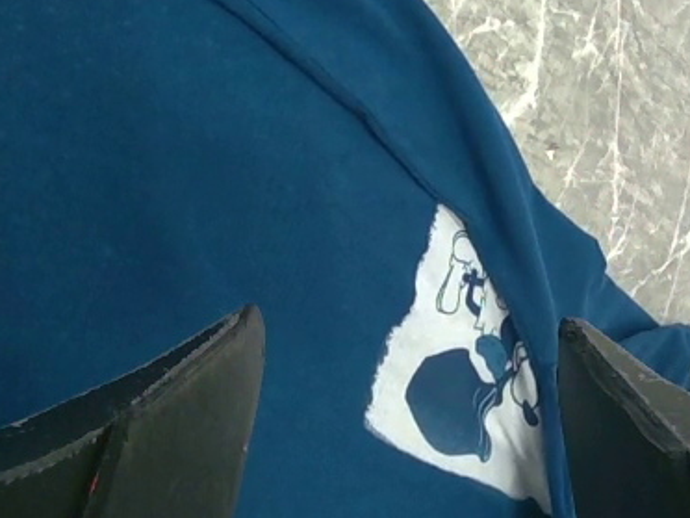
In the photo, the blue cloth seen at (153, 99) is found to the left of the gripper.
